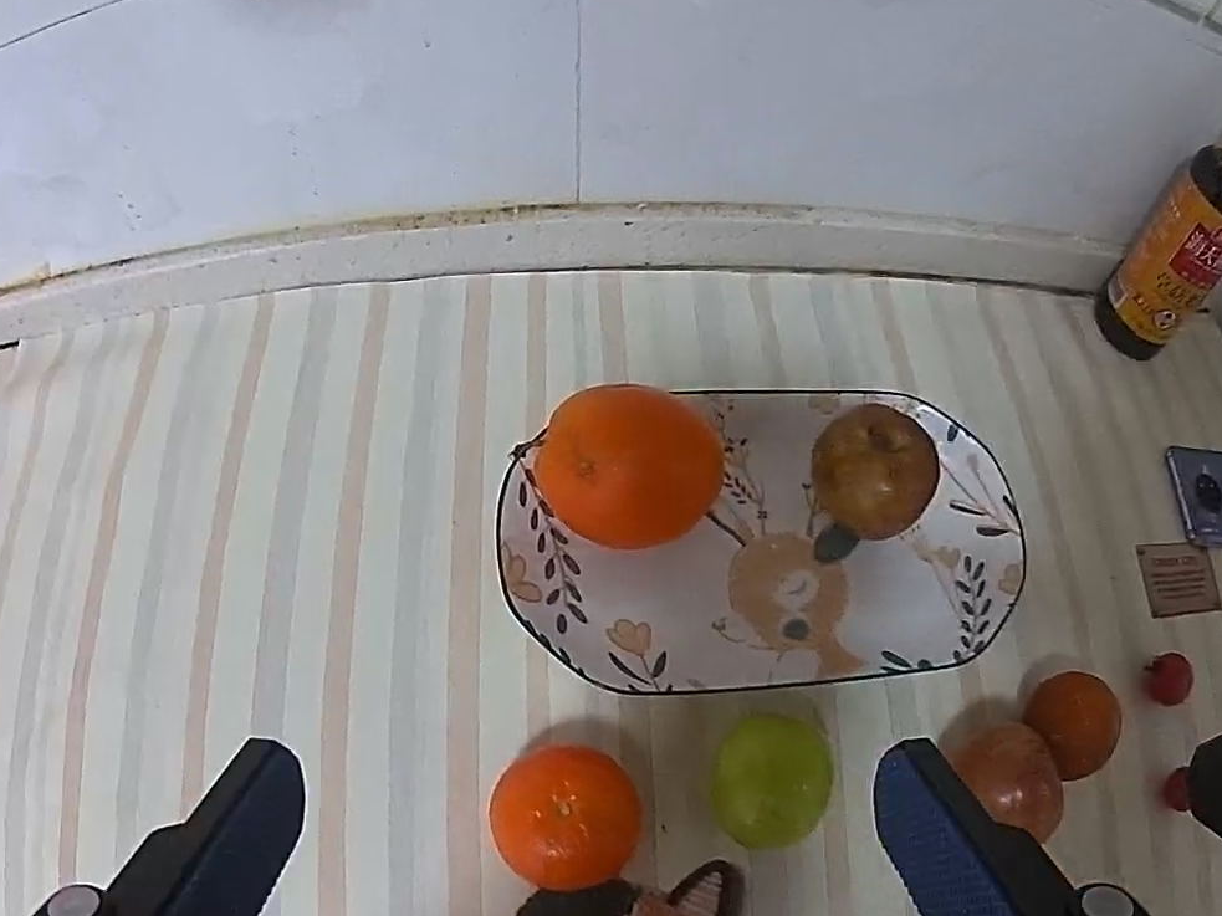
**Question:** To find the sauce bottle seen at column 1190, row 245 in the image after spotting the large orange seen at column 630, row 465, should I look left or right?
**Answer:** Right.

**Question:** A point one quarter of the way from the green fruit seen at column 770, row 779 toward the red apple seen at column 1016, row 779 lies on which side of the green fruit seen at column 770, row 779, right or left?
**Answer:** Right.

**Question:** In standard image coordinates, where y grows downward, which of the brownish apple seen at column 875, row 456 or the sauce bottle seen at column 1190, row 245 has the smaller y value?
**Answer:** The sauce bottle.

**Question:** Pushing the red apple seen at column 1016, row 779 leftward: does that bring it nearer the image centre?
**Answer:** Yes.

**Question:** If the green fruit seen at column 770, row 779 were moved slightly rightward in the frame, would it get farther from the sauce bottle seen at column 1190, row 245 in the image?
**Answer:** No.

